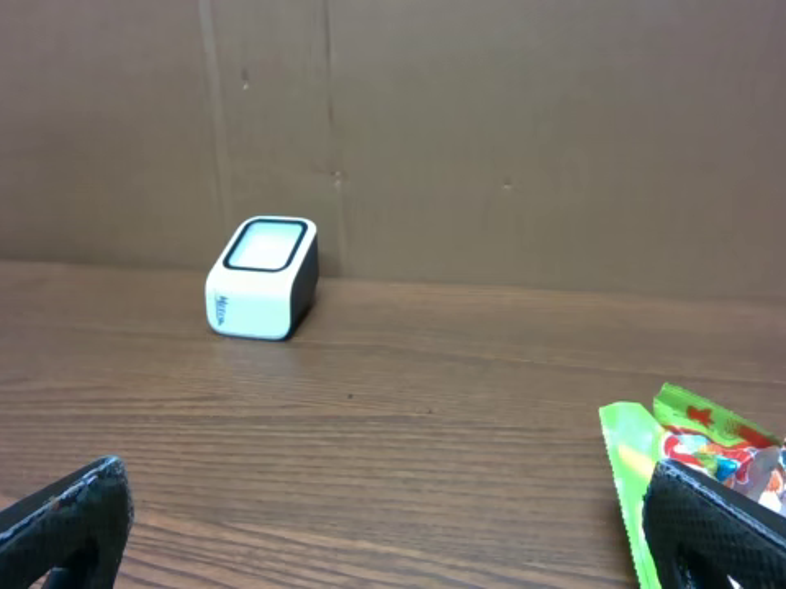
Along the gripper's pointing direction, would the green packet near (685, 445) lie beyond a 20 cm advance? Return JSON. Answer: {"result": false}
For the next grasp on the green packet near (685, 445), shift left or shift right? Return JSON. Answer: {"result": "right"}
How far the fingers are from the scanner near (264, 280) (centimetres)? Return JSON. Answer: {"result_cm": 43.2}
